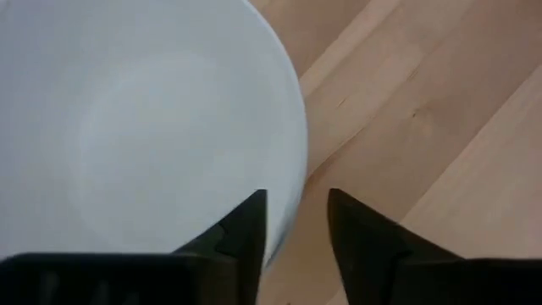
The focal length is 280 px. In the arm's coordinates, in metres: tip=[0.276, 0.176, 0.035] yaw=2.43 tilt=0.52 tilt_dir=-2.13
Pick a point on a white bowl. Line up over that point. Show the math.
White bowl: pixel (145, 119)
Spot straight below the gripper: (299, 202)
Gap right in the image ≈ -0.091 m
Gap up in the image ≈ 0.049 m
Image right, in the arm's axes = (cos(yaw), sin(yaw)) = (cos(2.43), sin(2.43)) = (-0.757, 0.653)
Image up, in the arm's axes = (-sin(yaw), cos(yaw)) = (-0.653, -0.757)
Move = gap right × image right + gap up × image up = -0.091 × (-0.757, 0.653) + 0.049 × (-0.653, -0.757) = (0.037, -0.097) m
Goal = tip + move = (0.276, 0.176) + (0.037, -0.097) = (0.313, 0.079) m
Length of the move = √(0.037² + (-0.097)²) = 0.104 m
Lined up before the move (within 0.02 m)? 0.104 ≥ 0.02, so no
